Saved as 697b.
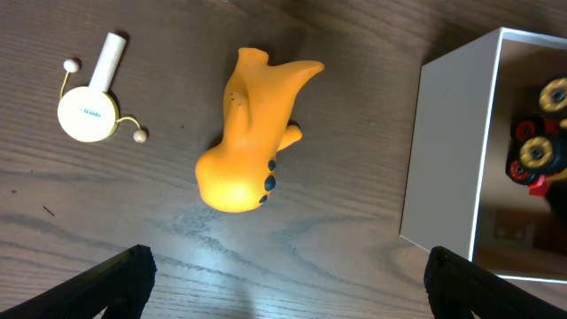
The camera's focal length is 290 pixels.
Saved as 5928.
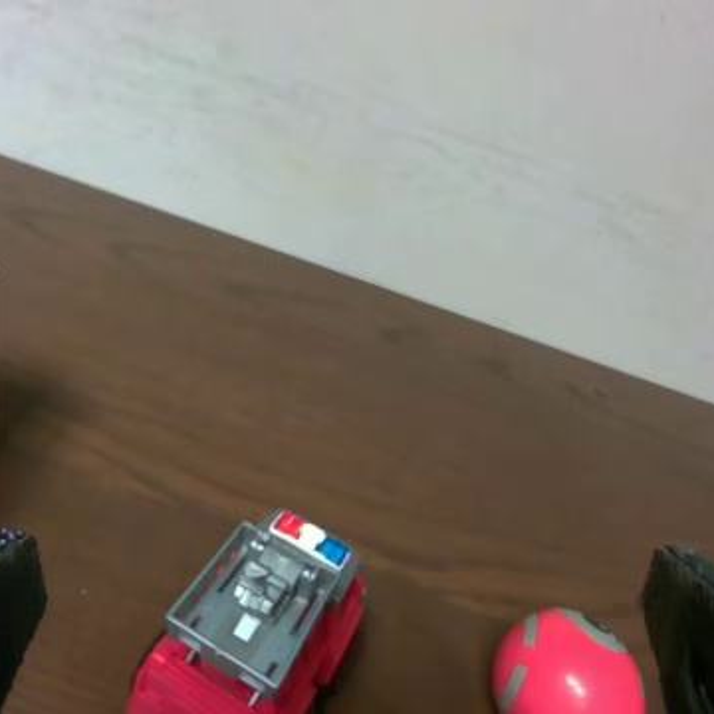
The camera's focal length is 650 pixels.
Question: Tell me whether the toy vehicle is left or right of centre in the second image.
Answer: Left

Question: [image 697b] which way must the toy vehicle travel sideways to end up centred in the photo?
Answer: Left

